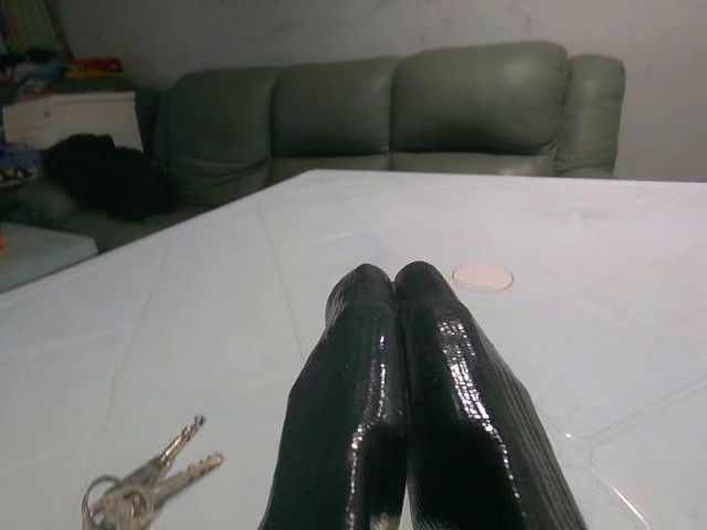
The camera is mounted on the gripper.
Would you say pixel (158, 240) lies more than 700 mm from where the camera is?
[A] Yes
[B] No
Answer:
[B] No
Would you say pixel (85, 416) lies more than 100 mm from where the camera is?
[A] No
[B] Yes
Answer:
[B] Yes
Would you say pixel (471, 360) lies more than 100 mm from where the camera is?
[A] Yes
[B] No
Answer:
[B] No
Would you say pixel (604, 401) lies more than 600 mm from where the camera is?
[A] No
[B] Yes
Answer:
[A] No
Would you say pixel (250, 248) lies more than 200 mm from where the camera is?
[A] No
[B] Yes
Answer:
[B] Yes
